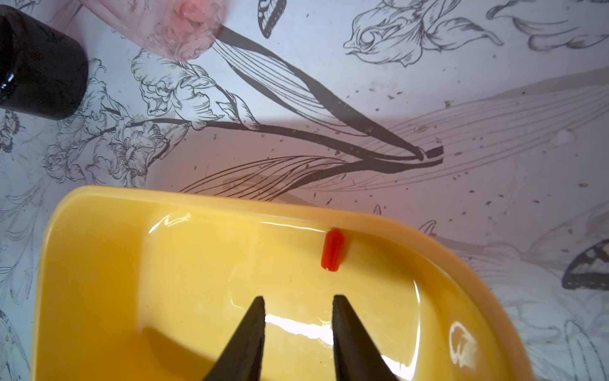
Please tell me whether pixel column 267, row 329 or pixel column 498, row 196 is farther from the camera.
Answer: pixel column 267, row 329
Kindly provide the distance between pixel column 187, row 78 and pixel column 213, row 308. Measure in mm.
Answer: about 182mm
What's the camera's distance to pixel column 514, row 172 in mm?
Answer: about 112mm
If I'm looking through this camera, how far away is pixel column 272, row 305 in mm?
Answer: about 151mm
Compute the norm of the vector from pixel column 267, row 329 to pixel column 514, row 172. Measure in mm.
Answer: about 174mm
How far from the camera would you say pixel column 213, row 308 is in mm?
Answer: about 168mm
